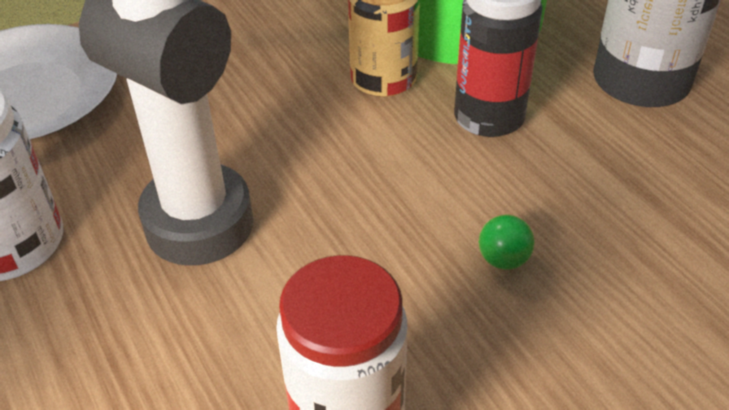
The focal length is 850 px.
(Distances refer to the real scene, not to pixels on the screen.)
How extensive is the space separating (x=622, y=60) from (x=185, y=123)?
385mm

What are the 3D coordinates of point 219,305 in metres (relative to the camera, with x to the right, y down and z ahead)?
(-0.103, 0.071, 0.602)

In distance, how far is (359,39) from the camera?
718mm

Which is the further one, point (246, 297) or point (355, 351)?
point (246, 297)

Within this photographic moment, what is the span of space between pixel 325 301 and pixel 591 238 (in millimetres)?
296

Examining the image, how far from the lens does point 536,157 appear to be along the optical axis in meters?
0.702

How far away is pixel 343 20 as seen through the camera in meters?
0.844

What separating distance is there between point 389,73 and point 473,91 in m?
0.085

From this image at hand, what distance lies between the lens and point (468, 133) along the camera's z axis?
0.725 meters

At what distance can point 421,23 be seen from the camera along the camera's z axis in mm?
772

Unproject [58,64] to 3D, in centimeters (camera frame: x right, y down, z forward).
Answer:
(-28.6, -13.1, 79.4)

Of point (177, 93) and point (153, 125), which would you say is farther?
point (153, 125)

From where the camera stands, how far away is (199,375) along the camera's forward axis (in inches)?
22.13

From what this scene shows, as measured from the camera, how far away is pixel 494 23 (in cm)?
63.6

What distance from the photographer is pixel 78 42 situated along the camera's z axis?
0.798m

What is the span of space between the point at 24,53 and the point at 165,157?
0.318 metres

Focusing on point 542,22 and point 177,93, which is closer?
point 177,93
